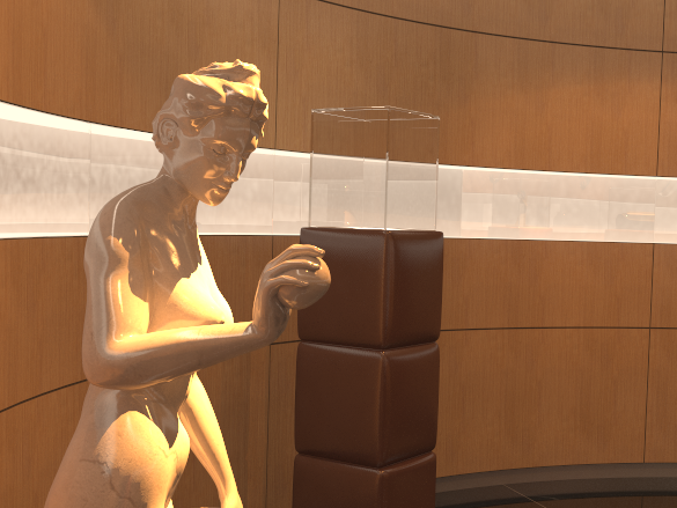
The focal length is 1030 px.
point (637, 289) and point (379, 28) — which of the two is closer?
point (379, 28)

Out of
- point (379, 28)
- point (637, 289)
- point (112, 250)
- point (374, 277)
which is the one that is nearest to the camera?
point (112, 250)

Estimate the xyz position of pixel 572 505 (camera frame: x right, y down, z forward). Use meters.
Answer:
(1.29, 1.39, 5.56)

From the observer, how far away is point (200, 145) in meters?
1.93

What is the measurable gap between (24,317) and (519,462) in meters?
3.51

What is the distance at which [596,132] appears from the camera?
6005 mm

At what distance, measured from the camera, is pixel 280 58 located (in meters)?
4.86

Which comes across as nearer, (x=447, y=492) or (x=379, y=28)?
(x=379, y=28)

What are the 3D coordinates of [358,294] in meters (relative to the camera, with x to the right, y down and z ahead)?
(0.08, 0.17, 4.20)

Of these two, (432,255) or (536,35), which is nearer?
(432,255)

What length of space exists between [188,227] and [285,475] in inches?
127

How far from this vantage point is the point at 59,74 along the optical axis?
3.48 meters

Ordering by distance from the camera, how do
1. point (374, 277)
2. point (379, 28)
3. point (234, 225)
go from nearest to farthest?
point (374, 277), point (234, 225), point (379, 28)

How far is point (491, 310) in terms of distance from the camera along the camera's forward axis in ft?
19.1

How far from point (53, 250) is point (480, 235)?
9.49 feet

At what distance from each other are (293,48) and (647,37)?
7.75ft

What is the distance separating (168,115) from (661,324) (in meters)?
4.81

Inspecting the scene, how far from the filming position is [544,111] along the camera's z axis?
590cm

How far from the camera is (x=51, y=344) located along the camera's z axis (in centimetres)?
349

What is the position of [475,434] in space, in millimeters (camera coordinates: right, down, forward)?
(782, 1034, 5822)

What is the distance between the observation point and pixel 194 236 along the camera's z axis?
2020 millimetres

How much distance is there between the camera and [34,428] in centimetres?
338

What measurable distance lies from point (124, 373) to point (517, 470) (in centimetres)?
464
